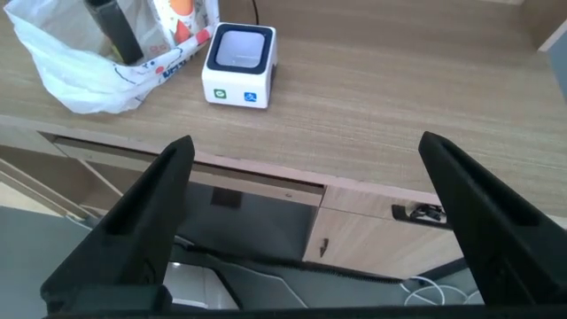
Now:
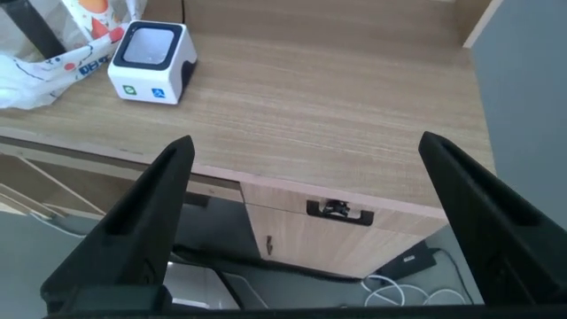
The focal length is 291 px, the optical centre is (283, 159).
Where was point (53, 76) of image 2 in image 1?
[144, 80]
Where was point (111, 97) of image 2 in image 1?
[195, 100]
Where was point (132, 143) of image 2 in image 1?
[227, 148]
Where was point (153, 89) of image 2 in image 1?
[246, 93]
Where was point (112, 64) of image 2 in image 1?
[205, 67]
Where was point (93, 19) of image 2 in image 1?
[179, 21]
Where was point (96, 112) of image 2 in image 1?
[183, 116]
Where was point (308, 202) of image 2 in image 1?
[394, 206]
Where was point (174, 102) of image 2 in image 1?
[264, 106]
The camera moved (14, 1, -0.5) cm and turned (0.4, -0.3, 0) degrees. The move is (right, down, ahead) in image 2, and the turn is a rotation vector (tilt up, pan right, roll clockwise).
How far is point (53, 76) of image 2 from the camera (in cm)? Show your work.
Match in image 1: (144, 80)
Lens distortion: small
Corrected for the turn = (144, 80) rotated by (-0.4, 0.3, 0) degrees = (146, 82)
Parallax in x = 146 - 53 = 93 px
Pixels from centre = 146 - 283 = -137 px
Depth = (focal length * move right - pixels from centre * move ahead) / parallax = (291 * 14 - (-137) * (-0.5)) / 93 = (4074 - 68.5) / 93 = 4005.5 / 93 = 43.1 cm
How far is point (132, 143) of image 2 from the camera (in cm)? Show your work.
Match in image 1: (227, 148)
Lens distortion: small
Corrected for the turn = (227, 148) rotated by (-0.4, 0.3, 0) degrees = (229, 150)
Parallax in x = 229 - 132 = 97 px
Pixels from centre = 229 - 283 = -54 px
Depth = (focal length * move right - pixels from centre * move ahead) / parallax = (291 * 14 - (-54) * (-0.5)) / 97 = (4074 - 27) / 97 = 4047 / 97 = 41.7 cm
